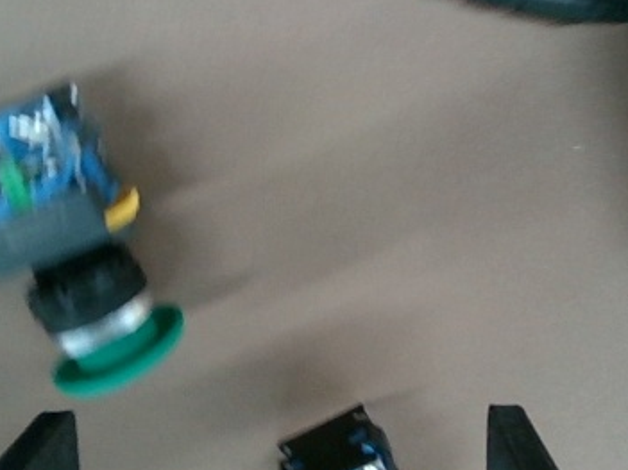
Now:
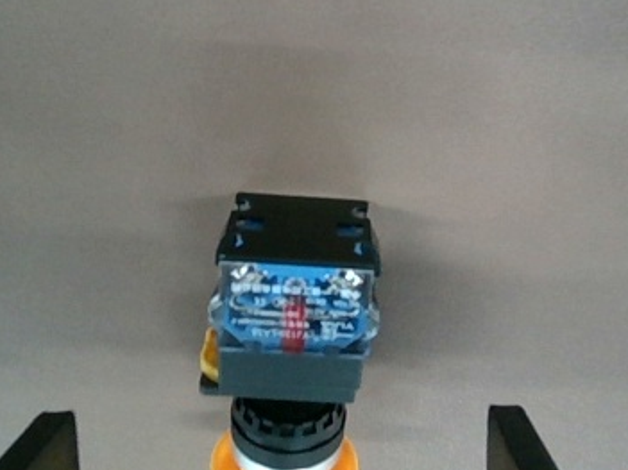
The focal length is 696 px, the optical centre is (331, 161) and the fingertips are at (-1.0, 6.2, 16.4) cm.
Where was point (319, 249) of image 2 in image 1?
[341, 461]
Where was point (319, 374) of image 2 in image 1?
out of view
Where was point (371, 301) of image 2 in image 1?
out of view
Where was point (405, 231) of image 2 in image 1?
[396, 408]
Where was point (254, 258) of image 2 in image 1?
out of view
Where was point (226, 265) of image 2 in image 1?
out of view
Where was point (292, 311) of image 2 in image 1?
out of view
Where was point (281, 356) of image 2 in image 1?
out of view
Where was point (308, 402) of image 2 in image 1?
out of view
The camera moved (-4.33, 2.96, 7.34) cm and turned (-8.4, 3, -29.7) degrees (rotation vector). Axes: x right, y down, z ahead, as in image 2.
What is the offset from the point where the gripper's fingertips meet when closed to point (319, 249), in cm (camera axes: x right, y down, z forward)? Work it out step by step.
In image 1: (341, 461)
Lens distortion: small
Without the rotation = (341, 461) rotated by (8.4, -3, 29.7) degrees = (188, 311)
Disparity in x = 188 - 319 = -131 px
Pixels from centre = 188 - 331 = -143 px
Depth = (focal length * move right - pixels from centre * move ahead) / disparity = (696 * (-4.33) - (-143) * 7.34) / (-131) = (-3013.68 - (-1049.62)) / (-131) = -1964.06 / (-131) = 15.0 cm
Right of the camera = (x - centre x) * depth / focal length = (319 - 331) * 15.0 / 696 = -0.3 cm
Down from the camera = (y - centre y) * depth / focal length = (249 - 161) * 15.0 / 696 = 1.9 cm
Offset = (right, down, depth) - fingertips = (-0.3, 1.9, 15.0) - (-1.0, 6.2, 16.4) = (0.7, -4.3, -1.4) cm
If I closed now, would that point be between the fingertips? no
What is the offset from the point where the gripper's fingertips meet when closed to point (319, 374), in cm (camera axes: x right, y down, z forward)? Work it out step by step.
In image 1: out of view, so can't triangulate
Estimated depth: about 15.5 cm
Right of the camera = (x - centre x) * depth / focal length = (319 - 331) * 15.5 / 696 = -0.3 cm
Down from the camera = (y - centre y) * depth / focal length = (374 - 161) * 15.5 / 696 = 4.7 cm
Offset = (right, down, depth) - fingertips = (-0.3, 4.7, 15.5) - (-1.0, 6.2, 16.4) = (0.7, -1.5, -0.9) cm
If I closed now, would that point be between the fingertips? maybe
